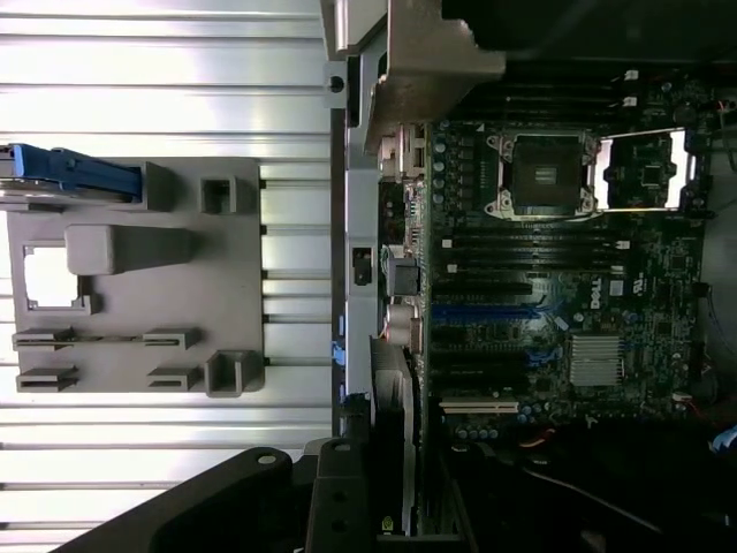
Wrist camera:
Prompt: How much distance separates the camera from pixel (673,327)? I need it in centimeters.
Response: 40.0 cm.

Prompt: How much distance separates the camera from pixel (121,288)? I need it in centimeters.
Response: 40.0 cm.

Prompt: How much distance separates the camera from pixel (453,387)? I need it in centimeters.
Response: 40.1 cm.

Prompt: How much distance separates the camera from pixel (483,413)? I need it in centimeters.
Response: 40.2 cm.

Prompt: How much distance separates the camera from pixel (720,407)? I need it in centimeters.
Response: 40.7 cm.

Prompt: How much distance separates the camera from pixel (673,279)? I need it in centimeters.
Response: 39.5 cm.

